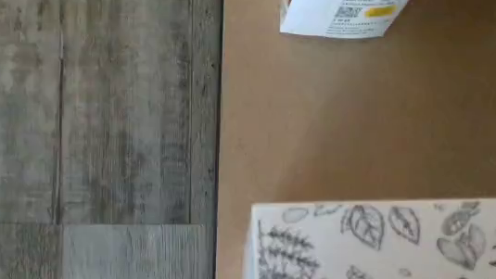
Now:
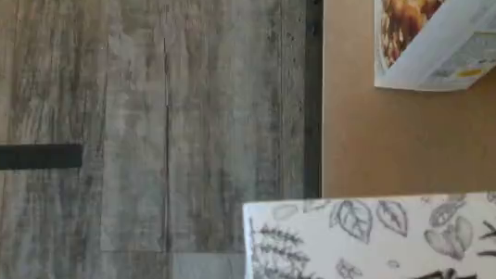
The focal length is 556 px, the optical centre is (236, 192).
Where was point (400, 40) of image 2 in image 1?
out of view
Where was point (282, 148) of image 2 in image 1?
[191, 109]
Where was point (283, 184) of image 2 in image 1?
[191, 149]
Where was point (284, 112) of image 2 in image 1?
[194, 69]
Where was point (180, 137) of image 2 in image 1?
[76, 95]
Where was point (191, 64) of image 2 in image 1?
[90, 13]
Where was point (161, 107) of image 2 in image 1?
[55, 61]
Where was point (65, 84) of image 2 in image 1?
out of view
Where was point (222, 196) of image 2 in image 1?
[123, 162]
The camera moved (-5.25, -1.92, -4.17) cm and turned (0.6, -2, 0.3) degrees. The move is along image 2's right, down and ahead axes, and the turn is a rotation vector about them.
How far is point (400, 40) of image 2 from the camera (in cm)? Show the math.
In image 1: out of view, so can't triangulate
Estimated depth ~ 29.7 cm
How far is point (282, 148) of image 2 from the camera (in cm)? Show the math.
In image 1: (191, 109)
Lens distortion: small
Corrected for the turn = (191, 109) rotated by (-0.6, 2, -0.3) degrees = (210, 115)
Parallax in x = 210 - 282 = -72 px
Pixels from centre = 210 - 236 = -26 px
Depth = (focal length * move right - pixels from centre * move ahead) / parallax = (556 * (-5.25) - (-26) * (-4.17)) / (-72) = (-2919 - 108.42) / (-72) = -3027.42 / (-72) = 42.0 cm
